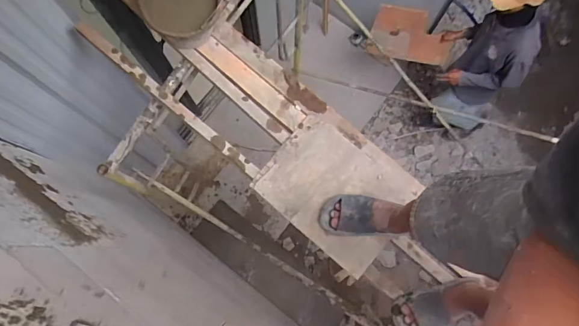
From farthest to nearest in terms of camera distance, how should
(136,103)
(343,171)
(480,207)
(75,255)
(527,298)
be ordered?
(136,103)
(343,171)
(75,255)
(480,207)
(527,298)

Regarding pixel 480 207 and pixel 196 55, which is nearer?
pixel 480 207

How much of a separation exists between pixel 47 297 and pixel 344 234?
0.791 meters

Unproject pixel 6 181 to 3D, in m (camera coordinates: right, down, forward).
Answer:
(-0.791, 0.051, 1.166)

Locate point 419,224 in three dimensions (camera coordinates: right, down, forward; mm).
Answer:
(244, 115, 781)

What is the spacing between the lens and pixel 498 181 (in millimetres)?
663

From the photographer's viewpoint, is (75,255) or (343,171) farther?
(343,171)

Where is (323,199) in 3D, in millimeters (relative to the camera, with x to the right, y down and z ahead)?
(105, 112, 1285)

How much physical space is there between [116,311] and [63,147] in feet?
4.103

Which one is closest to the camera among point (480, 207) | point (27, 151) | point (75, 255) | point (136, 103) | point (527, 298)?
point (527, 298)

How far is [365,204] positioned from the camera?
1242 mm

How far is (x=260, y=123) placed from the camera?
4.545 ft

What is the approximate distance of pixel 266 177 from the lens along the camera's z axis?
4.259ft

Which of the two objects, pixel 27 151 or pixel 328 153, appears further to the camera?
pixel 27 151

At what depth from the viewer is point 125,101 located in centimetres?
200.4

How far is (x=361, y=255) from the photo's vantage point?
1.251 metres

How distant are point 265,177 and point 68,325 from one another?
0.703m

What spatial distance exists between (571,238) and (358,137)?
1040 millimetres

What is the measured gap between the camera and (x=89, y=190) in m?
1.976

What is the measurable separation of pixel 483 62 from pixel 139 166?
215.1 cm

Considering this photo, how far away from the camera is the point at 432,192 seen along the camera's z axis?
0.786m

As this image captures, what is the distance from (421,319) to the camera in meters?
1.226

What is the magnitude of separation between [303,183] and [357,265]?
0.294 meters
